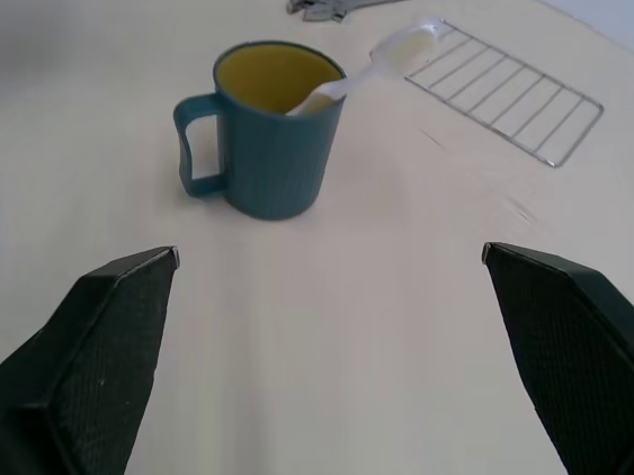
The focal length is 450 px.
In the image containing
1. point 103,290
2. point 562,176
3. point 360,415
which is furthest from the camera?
point 562,176

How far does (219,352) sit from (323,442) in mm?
76

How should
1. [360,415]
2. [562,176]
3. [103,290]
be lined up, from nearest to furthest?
[103,290] → [360,415] → [562,176]

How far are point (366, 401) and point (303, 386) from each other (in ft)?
0.12

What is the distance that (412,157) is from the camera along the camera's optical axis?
1.258ft

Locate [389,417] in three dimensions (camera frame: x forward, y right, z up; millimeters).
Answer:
(246, 39, -98)

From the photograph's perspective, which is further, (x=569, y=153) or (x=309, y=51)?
(x=569, y=153)

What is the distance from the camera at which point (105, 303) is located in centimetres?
7.0

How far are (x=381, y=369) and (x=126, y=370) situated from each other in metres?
0.21

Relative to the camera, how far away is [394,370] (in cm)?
26.2

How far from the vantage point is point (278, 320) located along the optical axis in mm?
273

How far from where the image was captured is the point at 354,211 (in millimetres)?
334

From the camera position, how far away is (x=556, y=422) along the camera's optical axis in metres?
0.08

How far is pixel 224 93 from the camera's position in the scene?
0.802 feet

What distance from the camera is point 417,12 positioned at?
1.818ft

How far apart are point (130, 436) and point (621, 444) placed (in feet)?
0.25

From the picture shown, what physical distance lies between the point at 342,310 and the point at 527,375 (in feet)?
0.66

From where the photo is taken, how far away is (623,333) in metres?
0.06

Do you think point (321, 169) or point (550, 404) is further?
point (321, 169)

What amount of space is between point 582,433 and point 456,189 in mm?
313

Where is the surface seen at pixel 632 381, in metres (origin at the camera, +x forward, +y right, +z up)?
(0.061, 0.043, -0.020)

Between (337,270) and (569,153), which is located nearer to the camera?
(337,270)

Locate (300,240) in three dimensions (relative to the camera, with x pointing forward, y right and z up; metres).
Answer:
(0.311, -0.012, -0.002)
